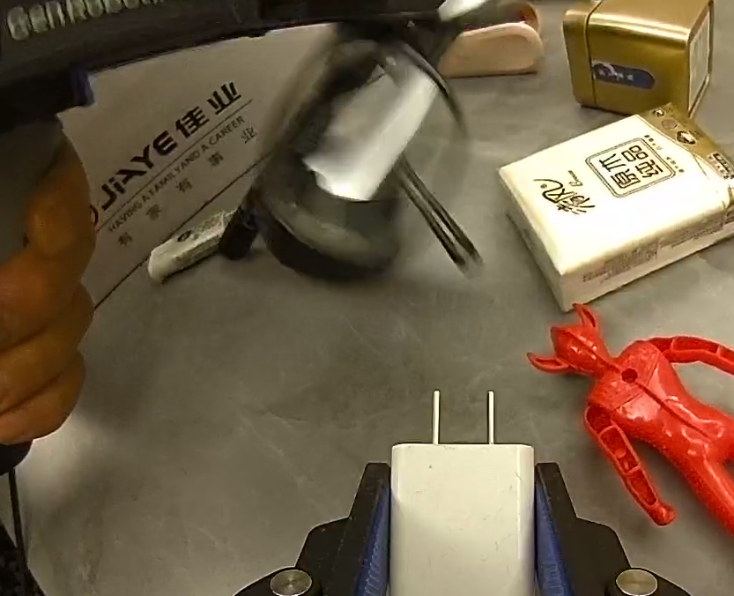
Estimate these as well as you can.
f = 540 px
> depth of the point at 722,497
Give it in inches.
4.2 in
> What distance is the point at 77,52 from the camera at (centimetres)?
8.1 cm
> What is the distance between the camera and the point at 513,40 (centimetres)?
23.2 cm
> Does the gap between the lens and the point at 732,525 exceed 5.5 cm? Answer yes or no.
Yes
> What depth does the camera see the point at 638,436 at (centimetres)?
12.5 cm
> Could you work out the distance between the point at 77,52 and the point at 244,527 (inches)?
5.9 in
